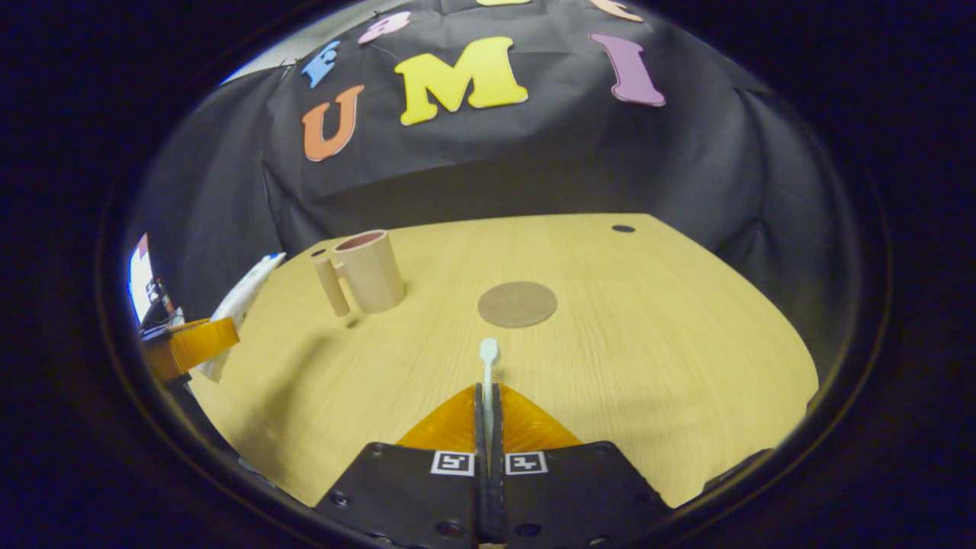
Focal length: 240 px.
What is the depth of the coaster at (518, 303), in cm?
27.7
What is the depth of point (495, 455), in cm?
7.2
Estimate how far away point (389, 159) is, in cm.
59.4
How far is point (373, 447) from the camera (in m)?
0.063
